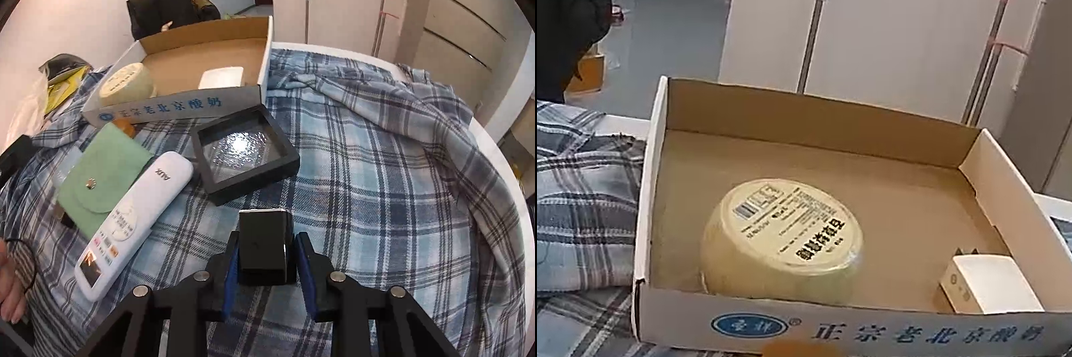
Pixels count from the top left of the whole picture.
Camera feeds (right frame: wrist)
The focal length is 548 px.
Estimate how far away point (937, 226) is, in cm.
34.2
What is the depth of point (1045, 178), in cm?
126.4
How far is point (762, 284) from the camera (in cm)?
21.7
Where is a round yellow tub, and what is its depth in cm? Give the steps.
Pixel: (782, 240)
Endpoints: (703, 234), (862, 245)
Apparent size = sqrt((862 - 703)^2 + (245 - 234)^2) = 159 px
Physical size ≈ 6.8 cm
Distance from the camera = focal length * physical size / apparent size = 548 * 6.8 / 159 = 23.4 cm
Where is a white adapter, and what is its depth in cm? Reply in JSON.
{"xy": [991, 285], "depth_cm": 27.5}
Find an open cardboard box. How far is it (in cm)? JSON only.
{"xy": [853, 329], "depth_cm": 22.9}
